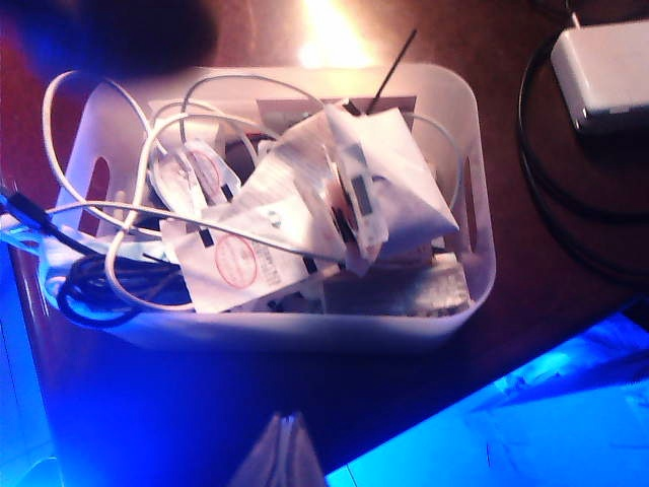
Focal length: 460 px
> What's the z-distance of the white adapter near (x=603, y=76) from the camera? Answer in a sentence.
It's 327 mm away.
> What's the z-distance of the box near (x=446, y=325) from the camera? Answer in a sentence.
It's 220 mm away.
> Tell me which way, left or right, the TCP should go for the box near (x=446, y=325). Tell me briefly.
Going by the photo, right.
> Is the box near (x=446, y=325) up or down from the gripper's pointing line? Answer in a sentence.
Shift down.
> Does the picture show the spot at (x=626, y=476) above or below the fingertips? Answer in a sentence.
In the picture, the spot at (x=626, y=476) is below the fingertips.
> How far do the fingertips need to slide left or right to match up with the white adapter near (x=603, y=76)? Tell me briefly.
Just about 196 mm to the right.
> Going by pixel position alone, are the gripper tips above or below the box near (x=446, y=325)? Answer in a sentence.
In the image, the gripper tips are below the box near (x=446, y=325).
